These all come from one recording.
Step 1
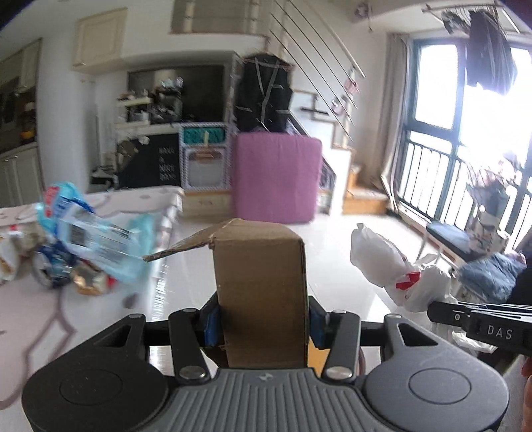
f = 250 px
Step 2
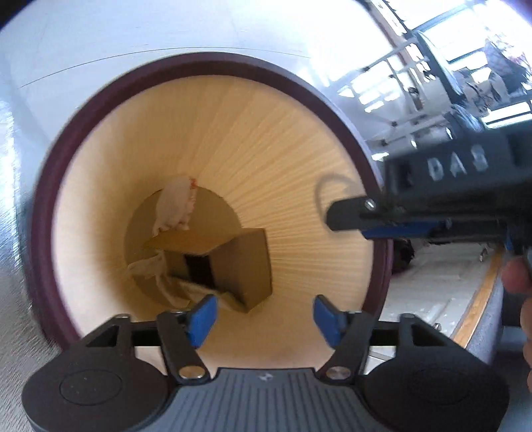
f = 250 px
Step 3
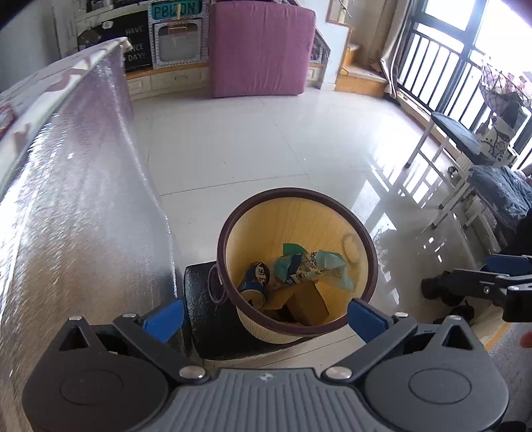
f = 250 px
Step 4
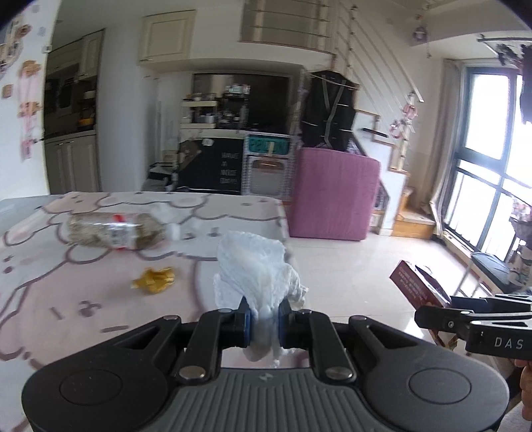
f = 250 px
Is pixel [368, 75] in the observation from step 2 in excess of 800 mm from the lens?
yep

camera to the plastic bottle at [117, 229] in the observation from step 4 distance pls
370 mm or so.

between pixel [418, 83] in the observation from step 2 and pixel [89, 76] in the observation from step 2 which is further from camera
Pixel [418, 83] in the observation from step 2.

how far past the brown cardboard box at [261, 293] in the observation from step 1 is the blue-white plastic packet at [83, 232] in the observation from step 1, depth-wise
Around 141 mm, I think.

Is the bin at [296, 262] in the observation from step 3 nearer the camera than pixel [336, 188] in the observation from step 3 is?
yep

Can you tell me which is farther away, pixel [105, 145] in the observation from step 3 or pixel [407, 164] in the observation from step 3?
Pixel [407, 164] in the observation from step 3 is further away.

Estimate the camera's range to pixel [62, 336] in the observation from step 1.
I'd say 187 mm.

